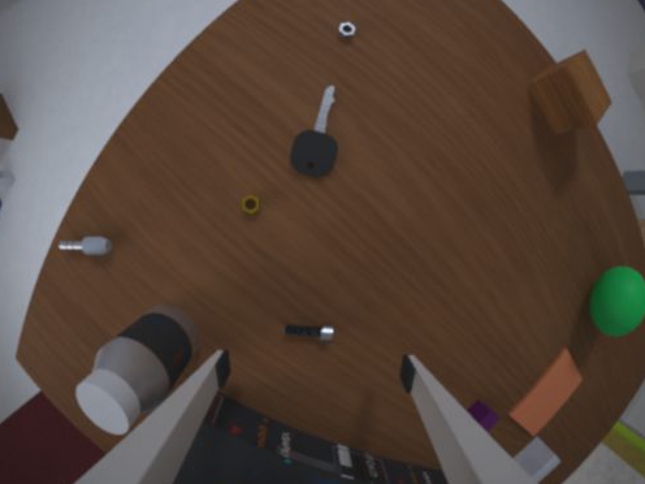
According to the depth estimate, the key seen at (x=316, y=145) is 16.2 cm from the camera.
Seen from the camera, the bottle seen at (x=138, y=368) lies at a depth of 10.9 cm.
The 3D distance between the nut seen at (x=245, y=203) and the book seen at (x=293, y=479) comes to 19.7 cm.
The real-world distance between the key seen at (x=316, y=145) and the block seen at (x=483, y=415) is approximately 24.5 cm.
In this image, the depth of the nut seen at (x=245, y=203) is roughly 16.2 cm.
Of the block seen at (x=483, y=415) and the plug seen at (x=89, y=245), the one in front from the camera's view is the plug.
